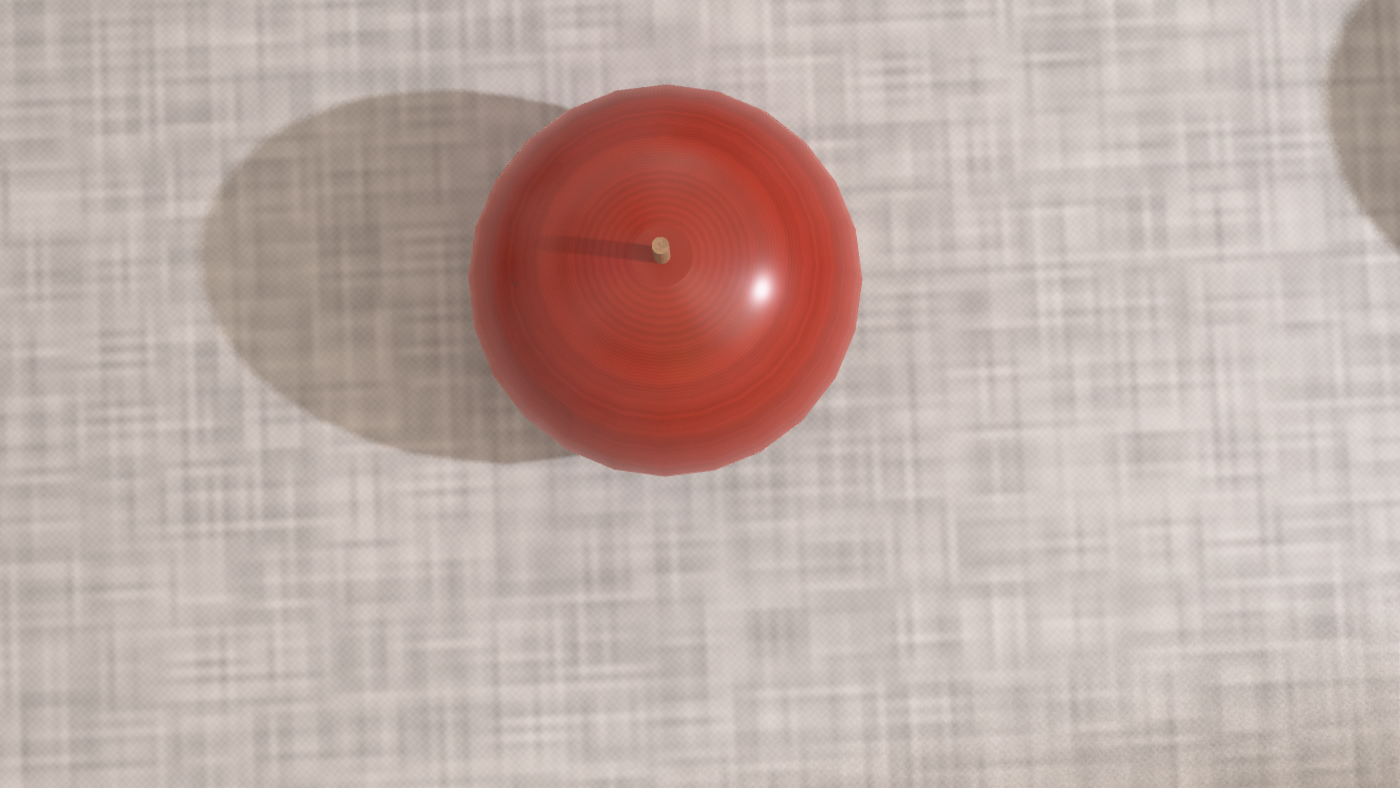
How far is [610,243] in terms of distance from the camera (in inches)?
11.02

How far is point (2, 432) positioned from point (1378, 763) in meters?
0.252

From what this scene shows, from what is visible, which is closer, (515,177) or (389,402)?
(515,177)

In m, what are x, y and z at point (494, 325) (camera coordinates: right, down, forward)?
(-0.032, -0.011, 0.293)

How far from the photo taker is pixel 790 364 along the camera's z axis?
0.288 metres

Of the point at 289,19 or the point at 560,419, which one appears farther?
the point at 289,19

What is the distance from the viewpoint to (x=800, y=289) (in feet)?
0.936

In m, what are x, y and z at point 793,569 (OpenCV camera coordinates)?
(0.017, 0.031, 0.335)

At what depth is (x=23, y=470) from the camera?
0.336m

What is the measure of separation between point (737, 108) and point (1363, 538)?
13.9 centimetres

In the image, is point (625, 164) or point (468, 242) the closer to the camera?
point (625, 164)

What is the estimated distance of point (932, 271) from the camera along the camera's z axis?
338 millimetres

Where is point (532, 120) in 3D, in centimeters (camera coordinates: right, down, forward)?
(-3.0, -5.0, 34.0)

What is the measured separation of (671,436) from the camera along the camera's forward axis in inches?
11.37

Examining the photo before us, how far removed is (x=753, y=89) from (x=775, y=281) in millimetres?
70

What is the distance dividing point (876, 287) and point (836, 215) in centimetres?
4.5

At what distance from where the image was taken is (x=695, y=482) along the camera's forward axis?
33.6 centimetres

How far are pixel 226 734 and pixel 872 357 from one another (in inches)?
5.25

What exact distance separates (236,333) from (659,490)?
0.081m

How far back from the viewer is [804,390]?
0.965 ft

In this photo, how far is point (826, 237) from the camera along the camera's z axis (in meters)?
0.290
